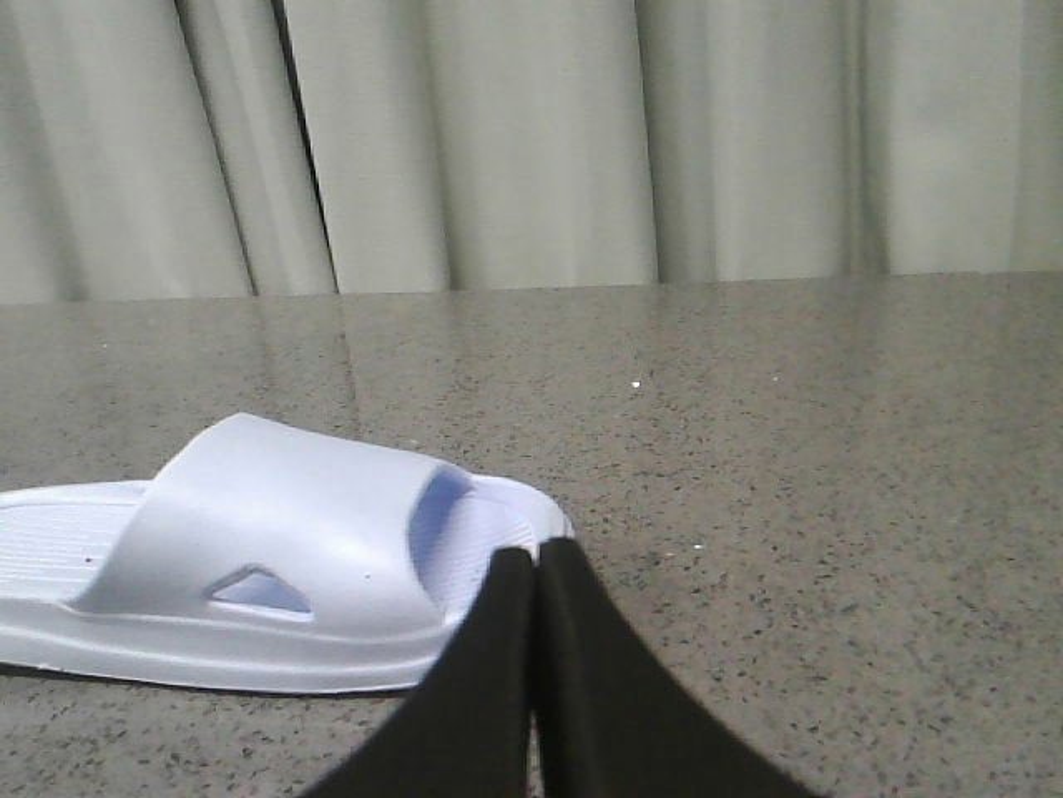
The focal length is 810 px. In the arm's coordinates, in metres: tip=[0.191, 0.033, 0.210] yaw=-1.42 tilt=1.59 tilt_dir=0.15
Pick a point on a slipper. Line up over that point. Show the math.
Slipper: at (281, 547)
Going straight down, the gripper lands: below the image
Gap right in the image ≈ -0.080 m
Gap up in the image ≈ 0.109 m
Image right, in the arm's axes = (cos(yaw), sin(yaw)) = (cos(-1.42), sin(-1.42)) = (0.150, -0.989)
Image up, in the arm's axes = (-sin(yaw), cos(yaw)) = (0.989, 0.150)
Move = gap right · image right + gap up · image up = -0.080 · (0.150, -0.989) + 0.109 · (0.989, 0.150) = (0.096, 0.095) m
Goal = tip + move = (0.191, 0.033) + (0.096, 0.095) = (0.287, 0.128) m
Length of the move = √(0.096² + 0.095²) = 0.135 m
Lined up already (within 0.02 m)? 0.135 ≥ 0.02, so no
